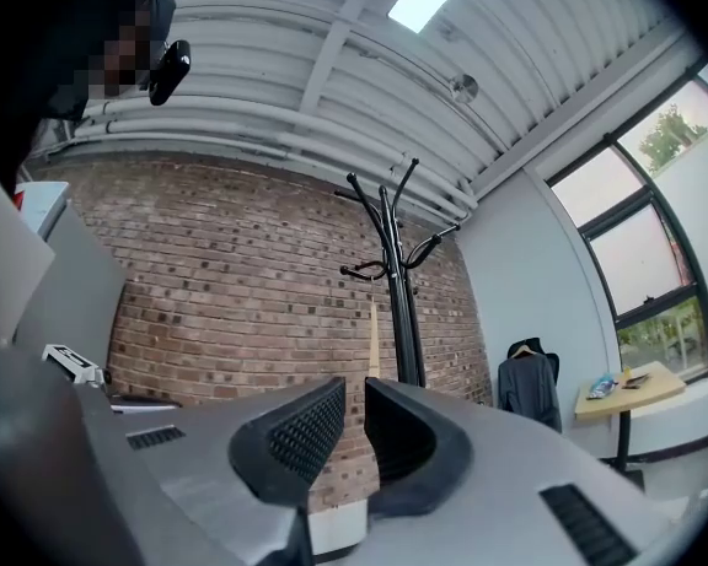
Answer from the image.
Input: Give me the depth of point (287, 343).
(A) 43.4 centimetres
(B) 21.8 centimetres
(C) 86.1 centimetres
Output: C
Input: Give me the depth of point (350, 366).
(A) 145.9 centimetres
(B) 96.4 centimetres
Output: B
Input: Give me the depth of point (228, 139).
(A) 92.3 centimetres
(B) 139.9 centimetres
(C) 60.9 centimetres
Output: A
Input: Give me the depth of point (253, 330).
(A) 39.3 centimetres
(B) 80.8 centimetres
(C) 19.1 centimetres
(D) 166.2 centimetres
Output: B
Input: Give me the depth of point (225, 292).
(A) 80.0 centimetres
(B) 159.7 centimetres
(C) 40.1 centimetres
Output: A
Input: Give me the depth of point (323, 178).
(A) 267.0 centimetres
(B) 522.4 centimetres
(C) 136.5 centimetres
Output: C
